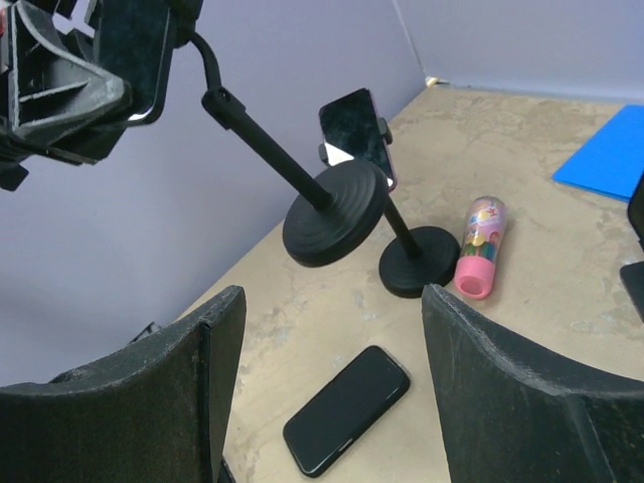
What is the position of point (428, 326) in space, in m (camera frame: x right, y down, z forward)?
(0.034, 0.027, 0.137)

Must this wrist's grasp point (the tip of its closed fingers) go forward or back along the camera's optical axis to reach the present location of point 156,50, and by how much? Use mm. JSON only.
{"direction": "forward", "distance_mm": 123}

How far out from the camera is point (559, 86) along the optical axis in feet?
2.209

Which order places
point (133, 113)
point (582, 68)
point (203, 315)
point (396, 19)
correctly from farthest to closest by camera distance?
point (396, 19)
point (582, 68)
point (133, 113)
point (203, 315)

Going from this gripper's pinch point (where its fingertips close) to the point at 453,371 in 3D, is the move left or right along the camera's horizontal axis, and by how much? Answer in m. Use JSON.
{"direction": "right", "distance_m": 0.029}

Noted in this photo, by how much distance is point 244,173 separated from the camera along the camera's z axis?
0.786 metres

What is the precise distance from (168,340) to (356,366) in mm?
436

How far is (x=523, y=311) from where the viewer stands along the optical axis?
458 mm

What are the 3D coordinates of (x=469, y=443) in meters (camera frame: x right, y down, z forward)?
(0.033, 0.045, 0.096)

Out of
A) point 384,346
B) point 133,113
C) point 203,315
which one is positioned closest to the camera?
point 203,315

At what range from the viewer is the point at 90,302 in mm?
726

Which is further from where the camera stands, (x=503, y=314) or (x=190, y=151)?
(x=190, y=151)

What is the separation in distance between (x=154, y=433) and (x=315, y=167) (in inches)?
31.45

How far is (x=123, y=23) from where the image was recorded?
28.4 centimetres

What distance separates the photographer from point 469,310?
0.114 meters

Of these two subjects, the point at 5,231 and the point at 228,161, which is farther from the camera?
the point at 228,161

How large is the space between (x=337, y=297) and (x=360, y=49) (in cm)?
48.9

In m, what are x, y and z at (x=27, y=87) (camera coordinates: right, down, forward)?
(-0.194, -0.102, 0.294)

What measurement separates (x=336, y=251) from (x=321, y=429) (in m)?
0.231

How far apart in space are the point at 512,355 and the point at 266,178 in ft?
2.472

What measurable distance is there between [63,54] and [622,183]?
559 mm

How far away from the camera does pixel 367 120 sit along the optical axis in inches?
19.63

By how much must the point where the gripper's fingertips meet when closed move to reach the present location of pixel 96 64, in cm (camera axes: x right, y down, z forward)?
(-15.0, -13.2, 13.9)

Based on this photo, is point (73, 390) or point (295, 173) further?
point (295, 173)

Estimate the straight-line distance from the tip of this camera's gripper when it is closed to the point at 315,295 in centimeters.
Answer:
49.6

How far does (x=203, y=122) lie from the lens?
0.722m

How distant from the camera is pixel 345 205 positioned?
36.6 centimetres
